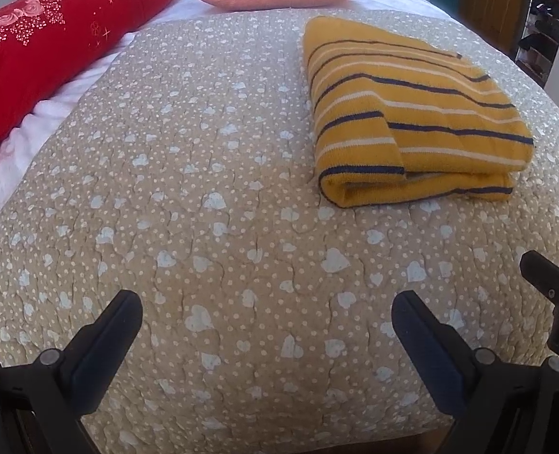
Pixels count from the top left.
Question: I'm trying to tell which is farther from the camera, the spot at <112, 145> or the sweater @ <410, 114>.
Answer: The spot at <112, 145>, it's more distant.

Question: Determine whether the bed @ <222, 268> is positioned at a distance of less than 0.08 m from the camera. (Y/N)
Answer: N

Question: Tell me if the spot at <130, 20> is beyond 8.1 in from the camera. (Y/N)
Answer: Y

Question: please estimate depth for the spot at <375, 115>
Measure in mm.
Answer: It's roughly 197 mm from the lens.

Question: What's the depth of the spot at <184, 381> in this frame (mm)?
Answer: The camera is 169 mm from the spot at <184, 381>.

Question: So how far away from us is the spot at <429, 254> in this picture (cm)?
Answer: Its depth is about 19.4 cm.

